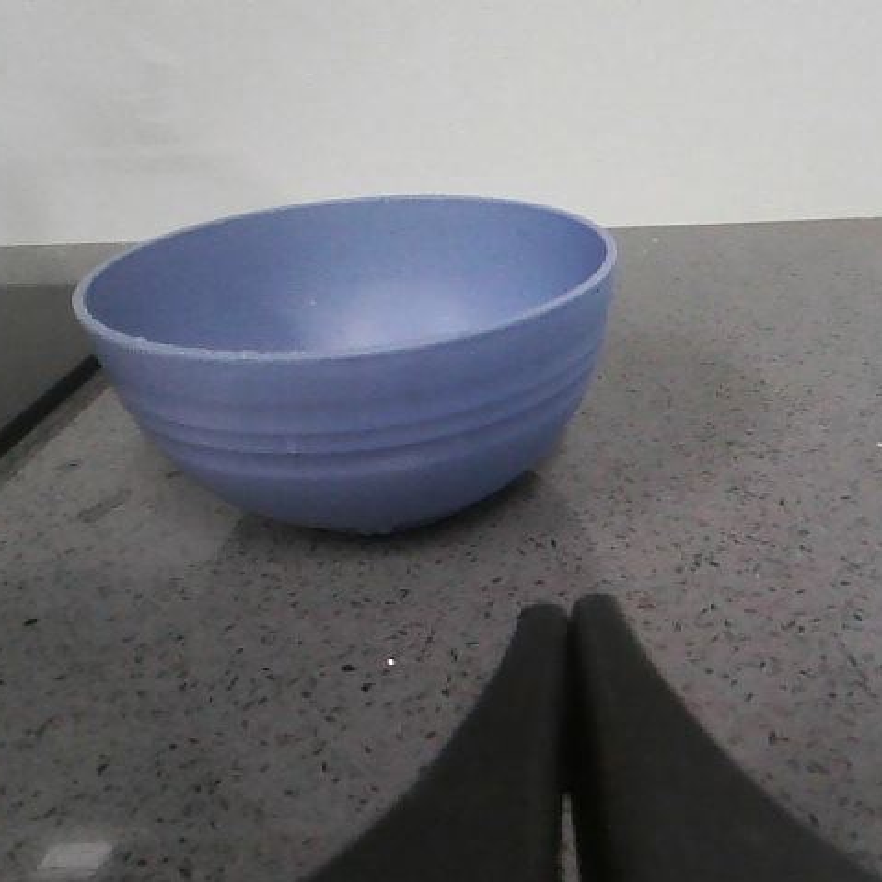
(1) Quick check: width of the light-blue ribbed bowl near (356, 352)?
Solution: 12.1 centimeters
(2) Please compare the light-blue ribbed bowl near (356, 352) and the speckled grey counter near (807, 479) and say which is nearer to the camera.
Solution: The light-blue ribbed bowl
(3) Next, the distance between the speckled grey counter near (807, 479) and the light-blue ribbed bowl near (356, 352).
Solution: 15.4 centimeters
